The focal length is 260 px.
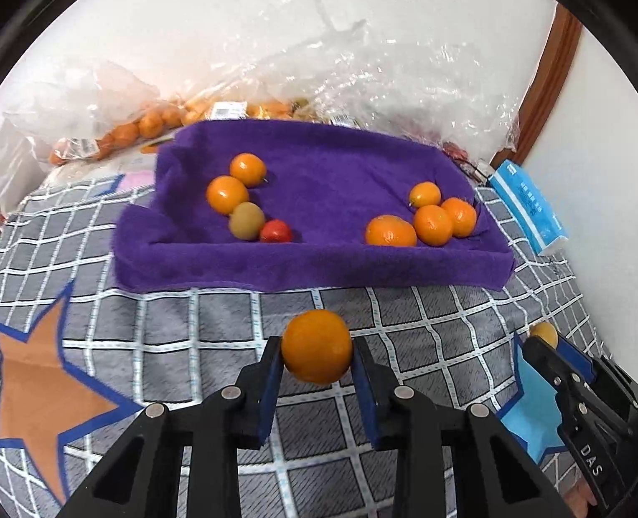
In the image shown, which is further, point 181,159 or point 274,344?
point 181,159

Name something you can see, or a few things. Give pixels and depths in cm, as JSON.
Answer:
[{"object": "round orange fruit", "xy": [317, 347], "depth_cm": 9.9}]

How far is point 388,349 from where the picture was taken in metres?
0.16

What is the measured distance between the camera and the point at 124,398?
0.337ft

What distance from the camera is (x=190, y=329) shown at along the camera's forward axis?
0.471ft

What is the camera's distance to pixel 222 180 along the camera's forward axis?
0.19 meters

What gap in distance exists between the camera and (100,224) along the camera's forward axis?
17.8 centimetres

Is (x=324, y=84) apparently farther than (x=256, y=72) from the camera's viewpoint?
Yes

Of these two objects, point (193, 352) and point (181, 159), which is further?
point (181, 159)

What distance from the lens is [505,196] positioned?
332 mm

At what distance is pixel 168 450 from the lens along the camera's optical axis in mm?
48

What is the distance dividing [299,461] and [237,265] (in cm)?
12.3

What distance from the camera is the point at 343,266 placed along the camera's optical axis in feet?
0.57

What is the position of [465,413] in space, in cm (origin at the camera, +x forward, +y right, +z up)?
(6.2, 4.8, -4.9)

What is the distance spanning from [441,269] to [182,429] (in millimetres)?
203

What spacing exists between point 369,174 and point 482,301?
189 mm

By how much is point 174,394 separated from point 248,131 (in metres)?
0.27

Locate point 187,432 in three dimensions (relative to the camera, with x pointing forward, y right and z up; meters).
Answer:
(0.057, -0.040, -0.052)
